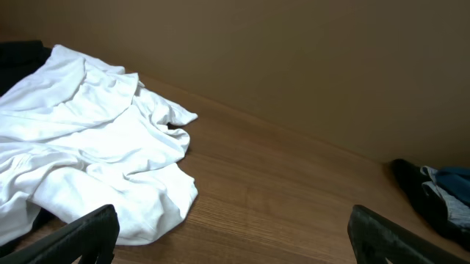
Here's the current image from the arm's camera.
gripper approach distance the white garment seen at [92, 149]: 20 centimeters
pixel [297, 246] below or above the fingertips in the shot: below
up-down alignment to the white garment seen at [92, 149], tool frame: down by 8 centimeters
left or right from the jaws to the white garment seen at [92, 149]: left
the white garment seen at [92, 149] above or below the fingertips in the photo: above
